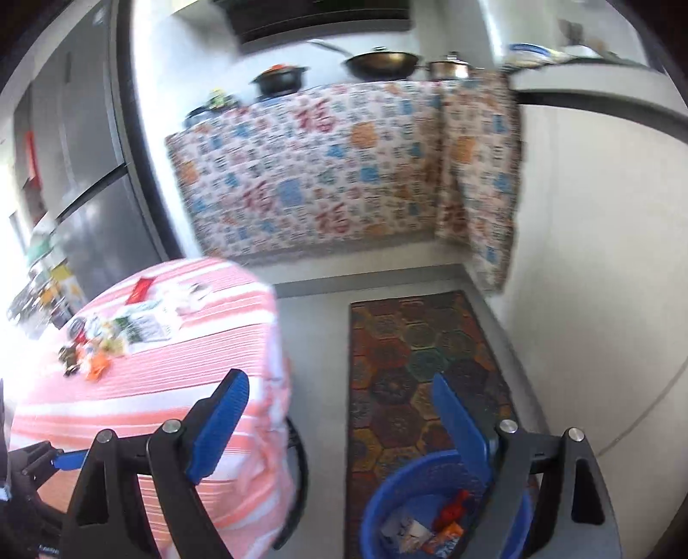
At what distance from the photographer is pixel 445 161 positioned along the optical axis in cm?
63.6

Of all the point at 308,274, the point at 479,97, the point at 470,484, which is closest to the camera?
the point at 470,484

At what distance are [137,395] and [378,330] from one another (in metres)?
0.708

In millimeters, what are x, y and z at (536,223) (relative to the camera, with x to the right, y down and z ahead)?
(393, -146, 405)

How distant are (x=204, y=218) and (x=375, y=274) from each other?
638 millimetres

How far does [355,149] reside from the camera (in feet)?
2.170

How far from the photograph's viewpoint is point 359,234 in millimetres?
829

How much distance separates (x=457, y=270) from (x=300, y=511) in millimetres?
906

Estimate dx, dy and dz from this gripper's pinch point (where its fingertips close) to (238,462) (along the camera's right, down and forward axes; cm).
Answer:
(-8.2, 9.7, 4.2)

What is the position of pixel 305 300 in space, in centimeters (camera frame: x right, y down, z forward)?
(-13.6, 1.3, 102.4)

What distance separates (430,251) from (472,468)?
0.875 meters

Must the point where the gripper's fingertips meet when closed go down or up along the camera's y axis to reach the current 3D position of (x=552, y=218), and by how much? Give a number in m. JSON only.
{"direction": "up", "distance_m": 0.179}

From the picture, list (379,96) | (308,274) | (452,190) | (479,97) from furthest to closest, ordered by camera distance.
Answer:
(308,274) > (452,190) > (379,96) > (479,97)

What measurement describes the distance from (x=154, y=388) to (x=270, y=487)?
157mm

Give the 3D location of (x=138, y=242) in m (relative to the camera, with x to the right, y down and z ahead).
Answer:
(-0.768, -0.209, 0.776)

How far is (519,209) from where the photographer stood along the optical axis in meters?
0.458

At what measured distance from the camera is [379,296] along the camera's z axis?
0.968m

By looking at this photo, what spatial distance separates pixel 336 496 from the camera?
0.453 metres

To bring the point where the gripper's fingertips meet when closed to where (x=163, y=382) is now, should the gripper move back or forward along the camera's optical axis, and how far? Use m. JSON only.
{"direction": "forward", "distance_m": 0.097}

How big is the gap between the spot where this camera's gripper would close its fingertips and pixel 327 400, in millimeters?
583

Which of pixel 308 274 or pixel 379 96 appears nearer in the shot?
pixel 379 96

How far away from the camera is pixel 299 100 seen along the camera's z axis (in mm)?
570

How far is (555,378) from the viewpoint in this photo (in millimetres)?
368

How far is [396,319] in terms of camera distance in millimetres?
856

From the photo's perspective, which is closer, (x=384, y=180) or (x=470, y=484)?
(x=470, y=484)

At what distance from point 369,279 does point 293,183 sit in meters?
0.433

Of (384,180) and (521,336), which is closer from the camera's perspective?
(521,336)
